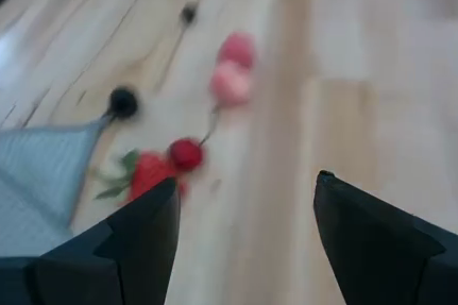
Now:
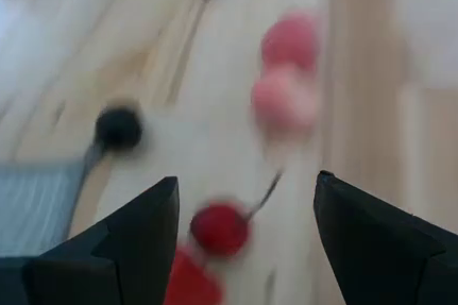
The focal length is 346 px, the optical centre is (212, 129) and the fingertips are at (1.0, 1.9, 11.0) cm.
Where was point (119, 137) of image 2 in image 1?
[123, 105]
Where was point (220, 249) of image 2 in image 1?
[186, 167]
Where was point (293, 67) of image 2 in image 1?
[236, 63]
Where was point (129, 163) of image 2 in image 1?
[129, 125]
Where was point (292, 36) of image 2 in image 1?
[237, 45]
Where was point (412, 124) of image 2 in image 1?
[312, 101]
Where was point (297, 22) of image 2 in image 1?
[242, 37]
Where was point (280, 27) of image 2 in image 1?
[230, 40]
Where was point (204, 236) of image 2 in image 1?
[176, 156]
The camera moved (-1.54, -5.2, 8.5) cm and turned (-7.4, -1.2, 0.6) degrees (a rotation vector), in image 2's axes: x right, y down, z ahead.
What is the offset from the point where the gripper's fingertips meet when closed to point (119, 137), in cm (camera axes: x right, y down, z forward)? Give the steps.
Same point in image 1: (123, 105)
Lens distortion: small
With the camera's turn undone = (123, 105) rotated by (7.4, 1.2, -0.6) degrees = (129, 61)
Shift in y = 61 - 137 = -76 px
Pixels from centre = 61 - 129 = -68 px
Depth = (focal length * move down - pixels from centre * move ahead) / shift = (346 * (-5.2) - (-68) * 8.5) / (-76) = (-1799.2 - (-578)) / (-76) = -1221.2 / (-76) = 16.1 cm
Right of the camera = (x - centre x) * depth / focal length = (119 - 212) * 16.1 / 346 = -4.3 cm
Down from the camera = (y - centre y) * depth / focal length = (137 - 129) * 16.1 / 346 = 0.4 cm
Offset = (right, down, depth) - fingertips = (-4.3, 0.4, 16.1) - (1.0, 1.9, 11.0) = (-5.3, -1.5, 5.1) cm
Would closing now pinch that exact spot? no
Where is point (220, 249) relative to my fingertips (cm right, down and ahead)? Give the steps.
Same point in image 1: (186, 167)
Lens distortion: small
With the camera's turn undone = (186, 167) rotated by (7.4, 1.2, -0.6) degrees = (194, 122)
Shift in y = 122 - 249 = -127 px
Pixels from centre = 122 - 129 = -7 px
Depth = (focal length * move down - pixels from centre * move ahead) / shift = (346 * (-5.2) - (-7) * 8.5) / (-127) = (-1799.2 - (-59.5)) / (-127) = -1739.7 / (-127) = 13.7 cm
Right of the camera = (x - centre x) * depth / focal length = (220 - 212) * 13.7 / 346 = 0.3 cm
Down from the camera = (y - centre y) * depth / focal length = (249 - 129) * 13.7 / 346 = 4.8 cm
Offset = (right, down, depth) - fingertips = (0.3, 4.8, 13.7) - (1.0, 1.9, 11.0) = (-0.7, 2.9, 2.7) cm
Would closing now pinch that exact spot? no
